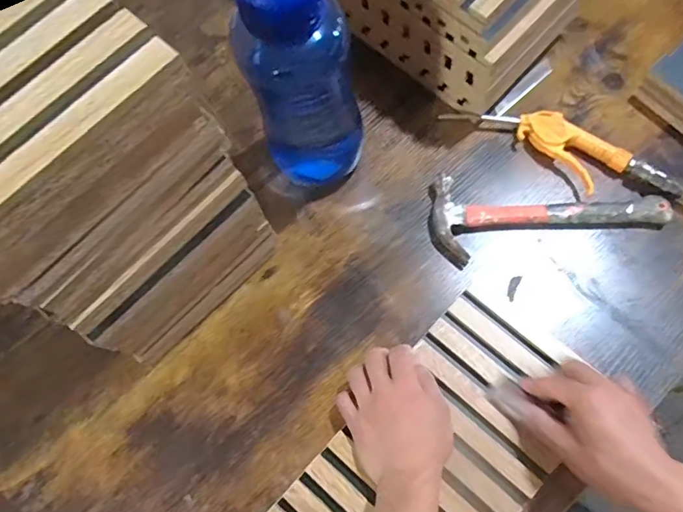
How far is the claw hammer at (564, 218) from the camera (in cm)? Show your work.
Edges: (428, 193), (672, 218)
Physical span across the view ≈ 27.9 cm
Apparent span = √((672 - 428)² + (218 - 193)²) = 245 px
Focal length ≈ 490 px
Depth = focal length · physical span / apparent span = 490 · 27.9 / 245 = 55.8 cm
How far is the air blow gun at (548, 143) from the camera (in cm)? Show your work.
Edges: (439, 116), (682, 193)
Physical span across the view ≈ 30.3 cm
Apparent span = √((682 - 439)² + (193 - 116)²) = 255 px
Depth = focal length · physical span / apparent span = 490 · 30.3 / 255 = 58.2 cm
